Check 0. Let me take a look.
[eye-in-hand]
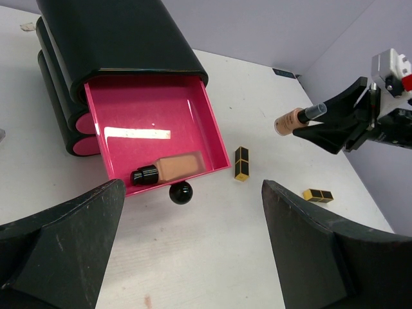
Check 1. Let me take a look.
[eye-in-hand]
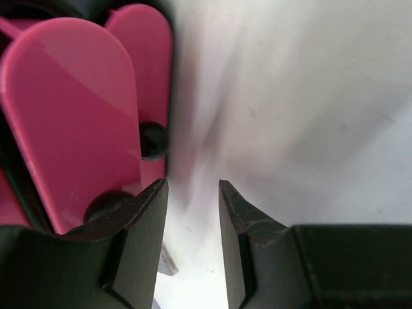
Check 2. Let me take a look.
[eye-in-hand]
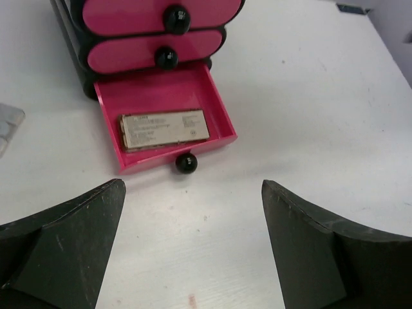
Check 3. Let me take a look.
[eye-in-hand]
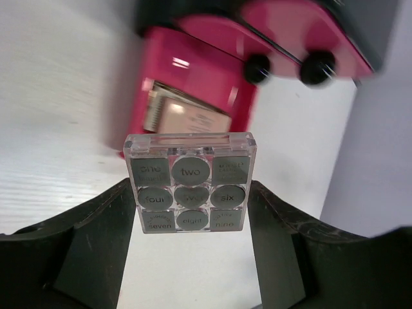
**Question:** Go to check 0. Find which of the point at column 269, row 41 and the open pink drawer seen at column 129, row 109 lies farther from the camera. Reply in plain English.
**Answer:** The farther one is the point at column 269, row 41.

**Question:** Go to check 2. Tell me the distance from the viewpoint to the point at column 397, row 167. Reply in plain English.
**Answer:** Its depth is about 52 centimeters.

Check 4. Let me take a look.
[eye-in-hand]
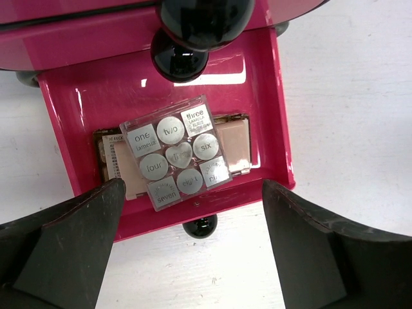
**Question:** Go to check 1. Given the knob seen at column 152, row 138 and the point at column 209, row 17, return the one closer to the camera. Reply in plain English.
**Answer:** The nearer one is the point at column 209, row 17.

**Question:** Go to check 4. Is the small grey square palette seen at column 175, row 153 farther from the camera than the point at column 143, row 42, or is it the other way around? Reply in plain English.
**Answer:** The small grey square palette seen at column 175, row 153 is further away.

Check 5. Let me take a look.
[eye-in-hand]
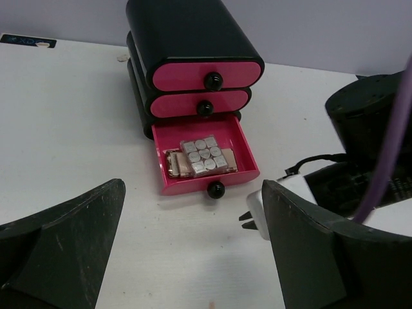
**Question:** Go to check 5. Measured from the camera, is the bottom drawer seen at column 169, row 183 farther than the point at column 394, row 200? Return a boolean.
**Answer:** true

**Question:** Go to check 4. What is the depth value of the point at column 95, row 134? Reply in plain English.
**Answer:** I'd say 20 centimeters.

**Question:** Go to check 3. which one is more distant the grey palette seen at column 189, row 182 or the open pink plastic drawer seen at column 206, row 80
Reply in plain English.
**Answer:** The open pink plastic drawer is farther.

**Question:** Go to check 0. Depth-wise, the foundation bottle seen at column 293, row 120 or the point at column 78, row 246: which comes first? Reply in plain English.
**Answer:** It's the point at column 78, row 246.

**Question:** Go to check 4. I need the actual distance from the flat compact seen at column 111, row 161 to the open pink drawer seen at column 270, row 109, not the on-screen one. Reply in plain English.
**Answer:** Just about 14 centimeters.

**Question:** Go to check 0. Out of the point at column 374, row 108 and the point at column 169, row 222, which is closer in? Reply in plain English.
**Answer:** The point at column 374, row 108.

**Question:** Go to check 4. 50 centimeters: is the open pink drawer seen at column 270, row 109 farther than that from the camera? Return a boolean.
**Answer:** false

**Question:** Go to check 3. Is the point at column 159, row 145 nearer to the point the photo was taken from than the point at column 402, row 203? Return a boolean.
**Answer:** true

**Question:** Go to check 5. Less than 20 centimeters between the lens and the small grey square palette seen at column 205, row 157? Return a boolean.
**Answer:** false

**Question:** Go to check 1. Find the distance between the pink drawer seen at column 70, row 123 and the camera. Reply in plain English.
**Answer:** The depth is 12 centimeters.

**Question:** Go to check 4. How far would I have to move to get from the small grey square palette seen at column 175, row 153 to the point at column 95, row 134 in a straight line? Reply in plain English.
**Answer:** They're about 7 centimeters apart.

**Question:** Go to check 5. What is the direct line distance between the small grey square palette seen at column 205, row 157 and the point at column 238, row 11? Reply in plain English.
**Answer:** That's roughly 39 centimeters.

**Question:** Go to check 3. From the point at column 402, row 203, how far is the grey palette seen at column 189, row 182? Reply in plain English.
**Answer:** I'd say 87 centimeters.

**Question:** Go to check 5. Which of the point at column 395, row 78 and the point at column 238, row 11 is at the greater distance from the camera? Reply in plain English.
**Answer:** Farther: the point at column 238, row 11

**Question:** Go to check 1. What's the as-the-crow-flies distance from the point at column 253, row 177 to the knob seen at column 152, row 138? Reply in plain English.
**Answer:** roughly 8 centimeters

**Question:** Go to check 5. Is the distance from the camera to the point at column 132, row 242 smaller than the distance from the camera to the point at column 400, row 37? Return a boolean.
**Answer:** true

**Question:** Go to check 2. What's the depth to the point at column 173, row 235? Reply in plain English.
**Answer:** It's 33 centimeters away.

